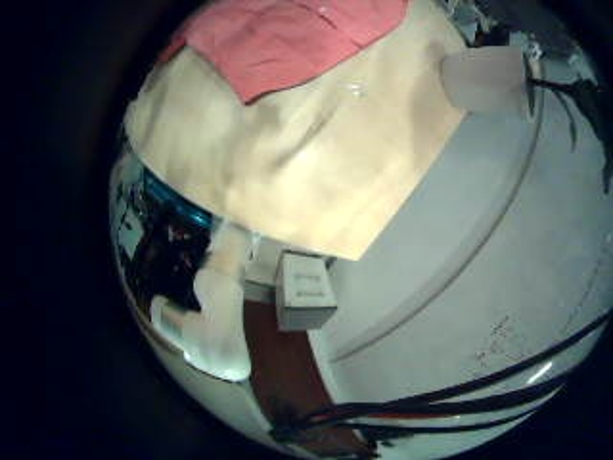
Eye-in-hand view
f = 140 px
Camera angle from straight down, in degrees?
38°
